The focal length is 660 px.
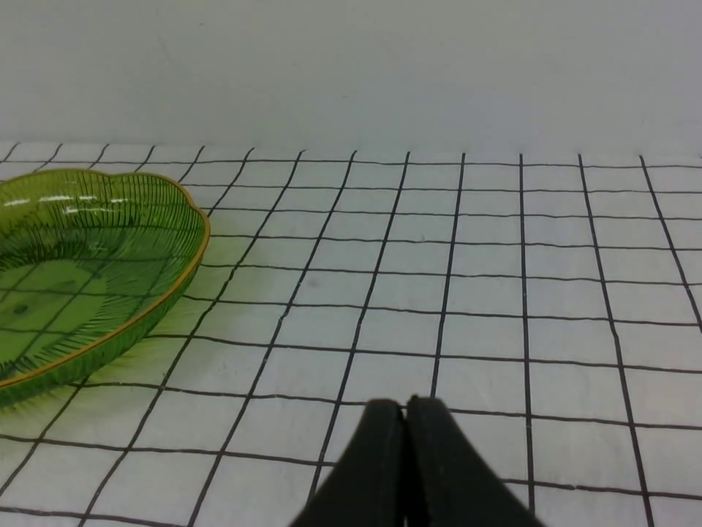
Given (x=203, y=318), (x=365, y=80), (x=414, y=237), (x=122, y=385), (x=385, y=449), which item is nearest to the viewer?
(x=385, y=449)

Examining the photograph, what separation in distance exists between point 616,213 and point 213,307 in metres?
0.292

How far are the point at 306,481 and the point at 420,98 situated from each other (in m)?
0.354

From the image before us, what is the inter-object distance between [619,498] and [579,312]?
0.424 ft

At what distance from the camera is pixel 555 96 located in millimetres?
529

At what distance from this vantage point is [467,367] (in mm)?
355

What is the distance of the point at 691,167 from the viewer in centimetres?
52.2

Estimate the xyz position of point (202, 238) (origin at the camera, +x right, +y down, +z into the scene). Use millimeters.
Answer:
(-94, -15, 426)

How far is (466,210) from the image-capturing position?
494mm

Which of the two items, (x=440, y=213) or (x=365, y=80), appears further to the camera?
(x=365, y=80)

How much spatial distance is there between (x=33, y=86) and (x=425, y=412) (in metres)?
0.629

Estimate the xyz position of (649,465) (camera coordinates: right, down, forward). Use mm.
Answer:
(135, 91, 293)

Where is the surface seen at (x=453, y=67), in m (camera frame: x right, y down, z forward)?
(0.082, -0.157, 0.532)

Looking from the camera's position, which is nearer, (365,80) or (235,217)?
(235,217)

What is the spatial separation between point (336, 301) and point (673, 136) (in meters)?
0.321

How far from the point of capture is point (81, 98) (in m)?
0.624

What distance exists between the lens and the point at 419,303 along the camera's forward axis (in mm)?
405

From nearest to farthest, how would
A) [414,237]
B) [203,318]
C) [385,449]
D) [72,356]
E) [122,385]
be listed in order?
[385,449] → [72,356] → [122,385] → [203,318] → [414,237]

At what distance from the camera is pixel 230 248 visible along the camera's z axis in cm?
47.7

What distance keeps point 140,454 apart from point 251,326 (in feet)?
0.337

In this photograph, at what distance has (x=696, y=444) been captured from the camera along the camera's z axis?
0.985 ft

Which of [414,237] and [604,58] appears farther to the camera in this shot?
[604,58]

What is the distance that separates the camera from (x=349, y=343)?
38.0 centimetres
